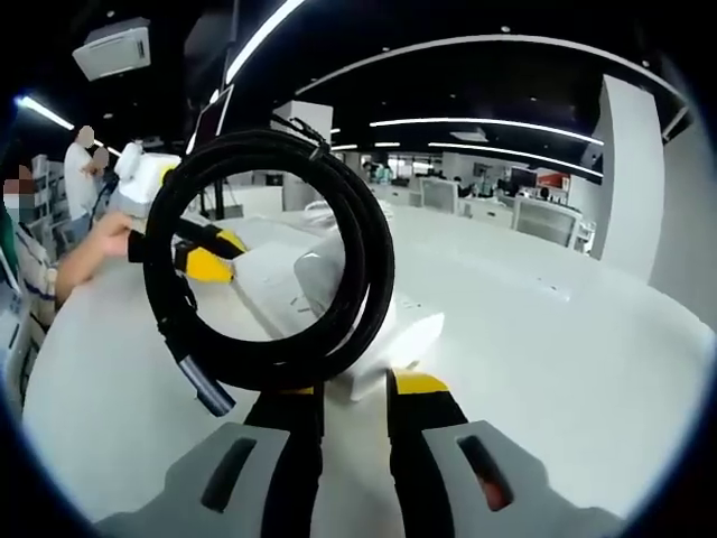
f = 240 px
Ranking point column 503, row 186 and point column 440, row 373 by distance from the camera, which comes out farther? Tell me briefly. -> Point column 503, row 186 is further away.
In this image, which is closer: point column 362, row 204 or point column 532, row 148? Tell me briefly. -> Should be point column 362, row 204.
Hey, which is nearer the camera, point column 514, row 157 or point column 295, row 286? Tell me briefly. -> That's point column 295, row 286.
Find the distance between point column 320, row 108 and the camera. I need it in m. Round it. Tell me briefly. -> Point column 320, row 108 sits about 4.1 meters away.
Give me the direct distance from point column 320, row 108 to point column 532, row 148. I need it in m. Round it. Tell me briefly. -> roughly 4.4 meters
